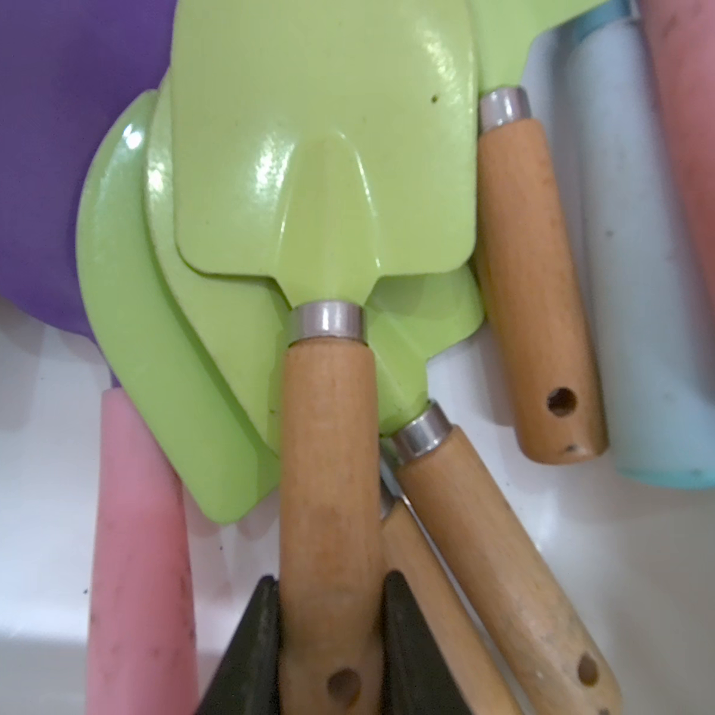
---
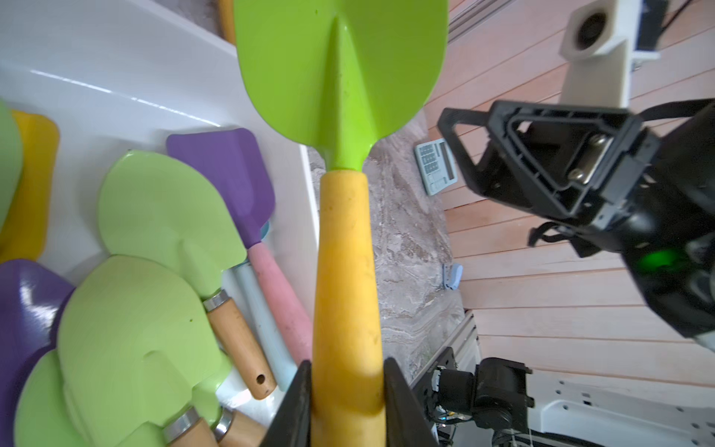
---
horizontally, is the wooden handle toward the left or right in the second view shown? left
